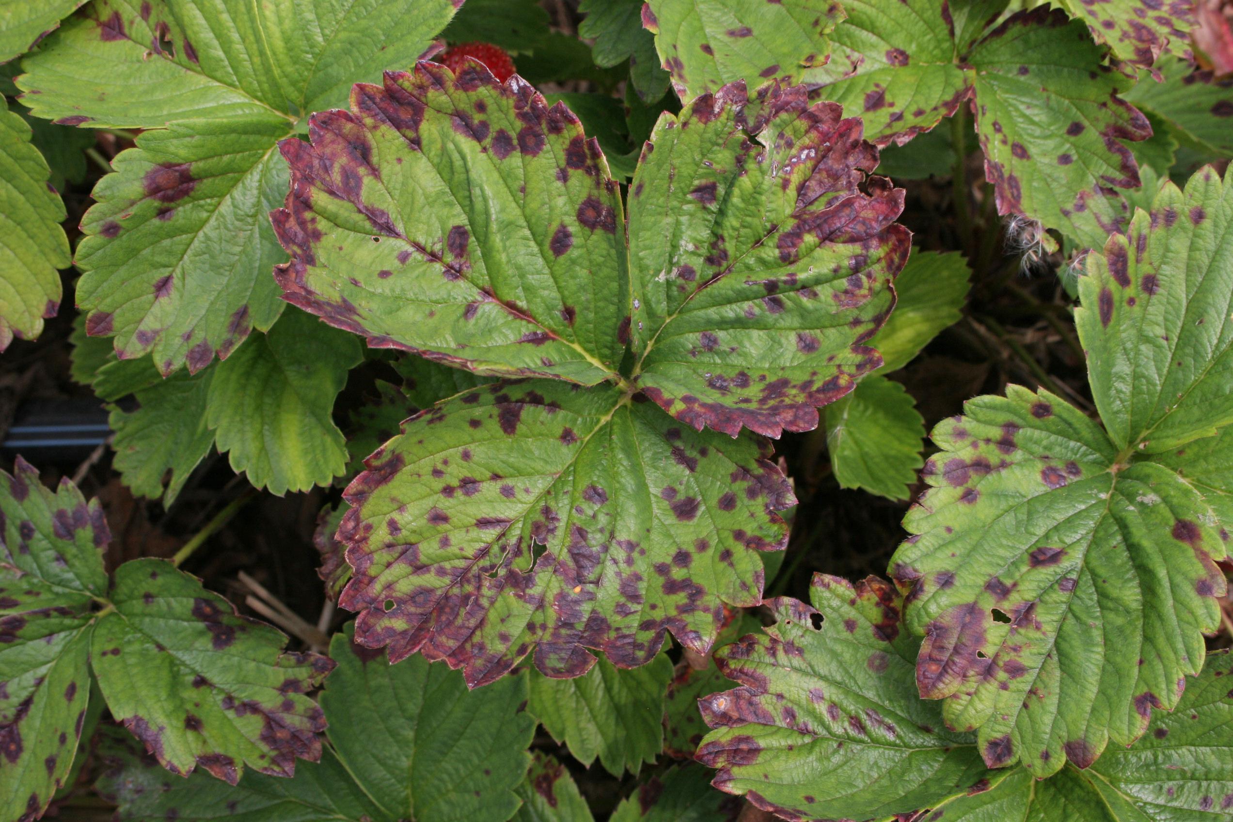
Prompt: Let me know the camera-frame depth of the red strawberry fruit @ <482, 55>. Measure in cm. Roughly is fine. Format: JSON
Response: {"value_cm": 21}

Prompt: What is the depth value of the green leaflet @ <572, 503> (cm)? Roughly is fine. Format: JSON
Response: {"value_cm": 18}

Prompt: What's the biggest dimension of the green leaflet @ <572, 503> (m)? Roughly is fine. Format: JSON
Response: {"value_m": 0.07}

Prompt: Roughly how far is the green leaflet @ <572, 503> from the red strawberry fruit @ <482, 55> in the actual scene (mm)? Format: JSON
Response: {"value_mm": 91}

